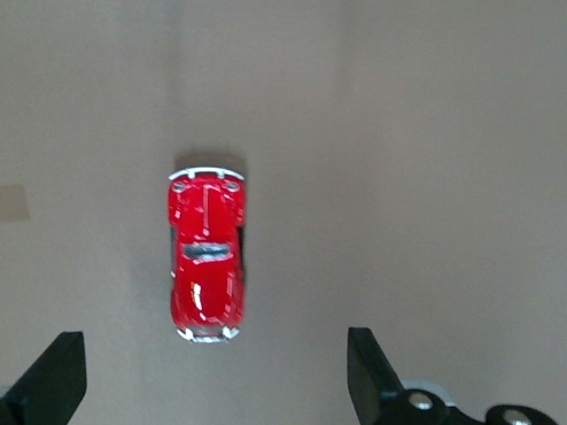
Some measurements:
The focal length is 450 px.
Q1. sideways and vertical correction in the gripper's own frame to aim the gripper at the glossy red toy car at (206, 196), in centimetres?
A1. Move the gripper 1.3 centimetres left and 3.9 centimetres up.

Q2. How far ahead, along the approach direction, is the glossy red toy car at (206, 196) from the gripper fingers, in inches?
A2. Close to 3.7 inches.

